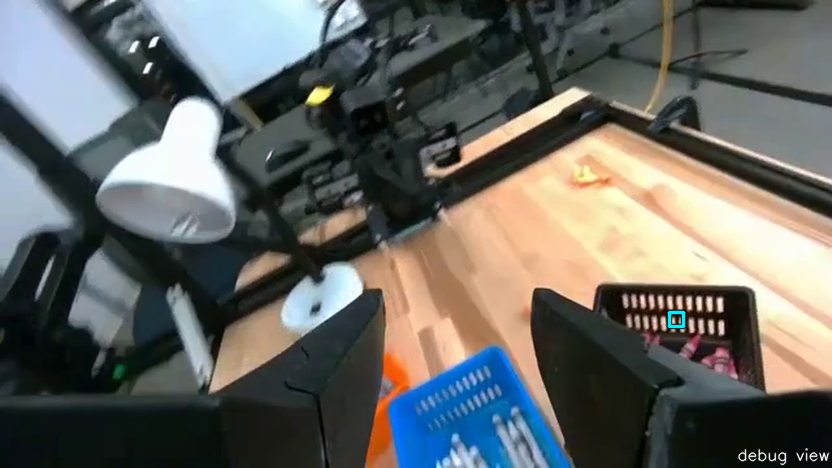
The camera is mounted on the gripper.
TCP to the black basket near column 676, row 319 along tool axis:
210 mm
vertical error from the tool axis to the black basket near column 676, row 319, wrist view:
Down 136 mm
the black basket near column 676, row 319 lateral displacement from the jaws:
Right 203 mm
